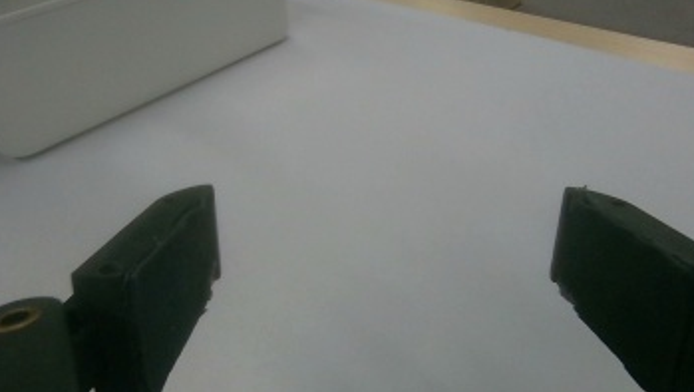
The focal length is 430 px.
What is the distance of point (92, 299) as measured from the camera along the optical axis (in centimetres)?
6.3

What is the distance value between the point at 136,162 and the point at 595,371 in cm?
28.7

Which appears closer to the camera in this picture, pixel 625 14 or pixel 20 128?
pixel 20 128

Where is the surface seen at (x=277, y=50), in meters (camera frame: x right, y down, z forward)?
(-0.066, -0.138, 0.404)

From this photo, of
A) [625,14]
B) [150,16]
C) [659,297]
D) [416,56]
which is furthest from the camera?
[625,14]

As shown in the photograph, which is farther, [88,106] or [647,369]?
[88,106]

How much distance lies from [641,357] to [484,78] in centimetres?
29.6

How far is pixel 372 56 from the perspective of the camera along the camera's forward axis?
0.38m

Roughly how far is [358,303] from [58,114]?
0.841 feet

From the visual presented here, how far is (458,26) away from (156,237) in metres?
0.41

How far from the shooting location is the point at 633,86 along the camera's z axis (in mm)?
314

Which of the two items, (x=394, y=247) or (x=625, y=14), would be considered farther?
(x=625, y=14)

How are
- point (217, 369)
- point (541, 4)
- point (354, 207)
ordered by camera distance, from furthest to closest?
point (541, 4), point (354, 207), point (217, 369)

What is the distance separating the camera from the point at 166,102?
1.147 feet

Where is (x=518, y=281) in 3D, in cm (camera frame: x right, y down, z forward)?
(8.1, 4.0, 20.5)

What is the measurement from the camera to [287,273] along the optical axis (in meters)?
0.22

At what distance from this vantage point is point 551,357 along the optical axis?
17.8cm

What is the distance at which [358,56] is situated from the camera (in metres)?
0.38

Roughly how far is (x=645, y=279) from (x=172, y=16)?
1.131ft

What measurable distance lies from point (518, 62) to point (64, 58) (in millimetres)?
341

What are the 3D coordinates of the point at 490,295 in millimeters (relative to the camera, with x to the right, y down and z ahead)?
(66, 46, 200)

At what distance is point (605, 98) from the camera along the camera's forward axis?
306 mm

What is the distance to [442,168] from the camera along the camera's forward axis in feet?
0.88
